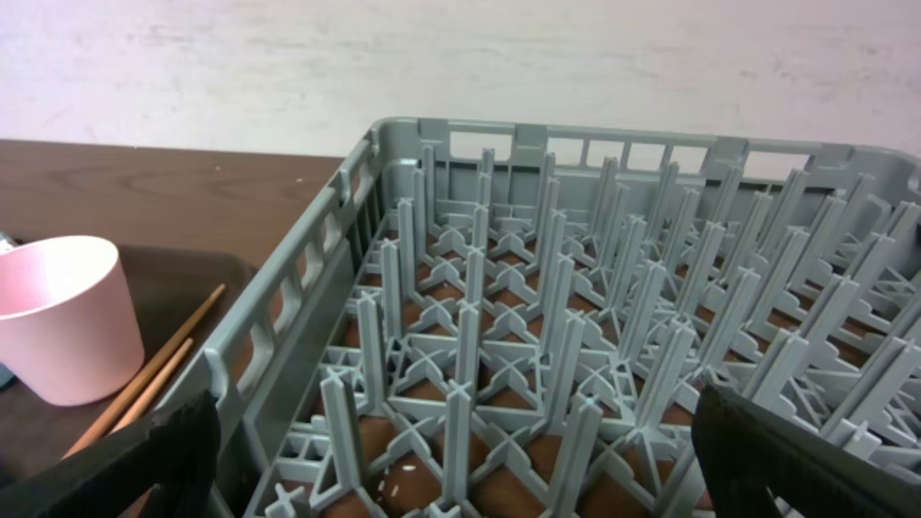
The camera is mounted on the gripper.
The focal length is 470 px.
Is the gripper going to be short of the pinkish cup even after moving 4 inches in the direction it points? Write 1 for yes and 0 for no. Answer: 1
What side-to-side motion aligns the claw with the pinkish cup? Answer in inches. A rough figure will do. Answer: 8 inches left
